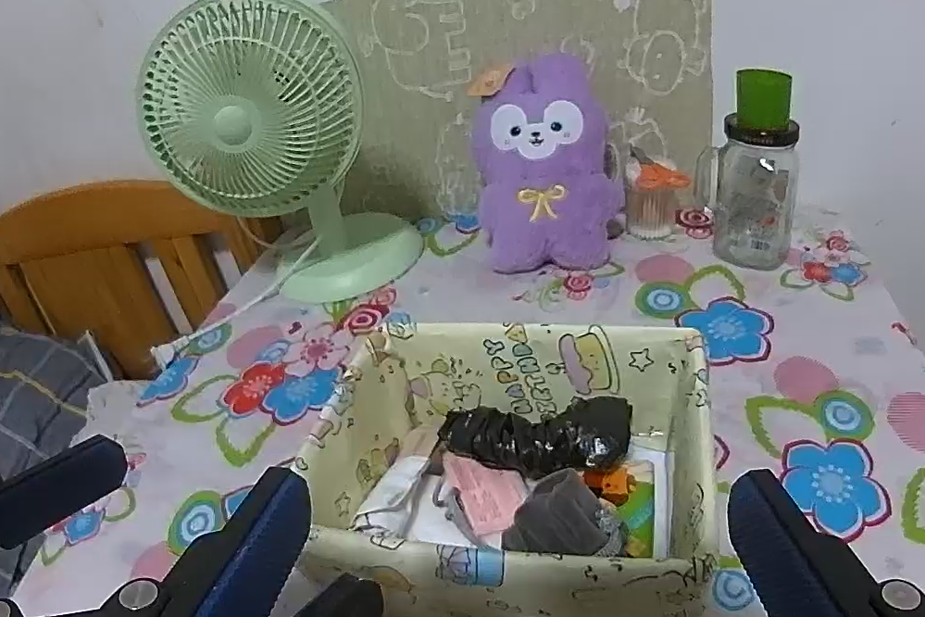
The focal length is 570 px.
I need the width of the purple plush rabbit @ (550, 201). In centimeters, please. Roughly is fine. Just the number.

12

